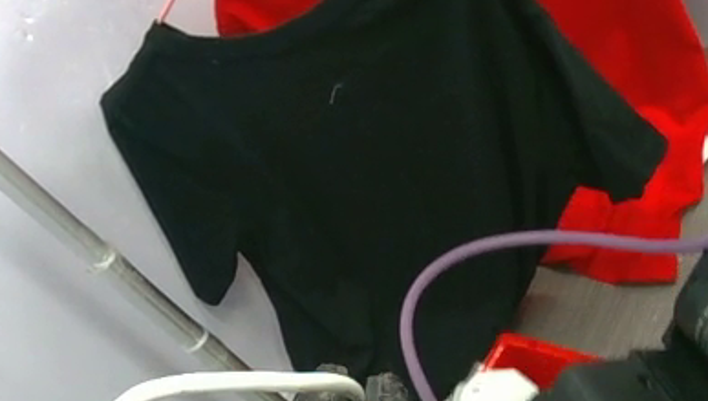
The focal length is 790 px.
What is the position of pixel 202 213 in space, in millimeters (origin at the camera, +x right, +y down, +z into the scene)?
(-151, 14, 793)

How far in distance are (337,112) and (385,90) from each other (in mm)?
48

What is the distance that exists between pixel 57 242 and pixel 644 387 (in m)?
0.549

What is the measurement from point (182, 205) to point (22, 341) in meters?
0.195

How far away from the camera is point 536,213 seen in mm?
679

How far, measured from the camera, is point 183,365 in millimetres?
823

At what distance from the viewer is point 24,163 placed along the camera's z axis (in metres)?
0.710

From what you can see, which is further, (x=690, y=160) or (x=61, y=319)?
(x=690, y=160)

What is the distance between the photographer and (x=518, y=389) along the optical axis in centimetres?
46.0

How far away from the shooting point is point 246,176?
2.451ft

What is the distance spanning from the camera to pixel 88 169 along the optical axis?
751 millimetres

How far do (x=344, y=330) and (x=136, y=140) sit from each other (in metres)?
0.281

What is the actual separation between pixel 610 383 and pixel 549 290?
17.17 inches

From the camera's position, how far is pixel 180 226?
0.794 m

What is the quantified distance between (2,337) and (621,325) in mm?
560

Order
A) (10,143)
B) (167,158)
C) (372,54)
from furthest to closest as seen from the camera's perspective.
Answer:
(167,158)
(10,143)
(372,54)

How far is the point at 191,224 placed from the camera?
0.795 m

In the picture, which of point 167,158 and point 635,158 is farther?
point 167,158

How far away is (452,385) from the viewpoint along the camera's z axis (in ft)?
2.437

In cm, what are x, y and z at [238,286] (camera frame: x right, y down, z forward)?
(-12.5, 9.5, 86.1)

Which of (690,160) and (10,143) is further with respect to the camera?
(690,160)

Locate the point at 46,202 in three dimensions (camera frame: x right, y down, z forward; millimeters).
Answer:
(-208, 2, 541)

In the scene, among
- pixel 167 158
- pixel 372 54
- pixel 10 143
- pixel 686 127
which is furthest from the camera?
pixel 686 127
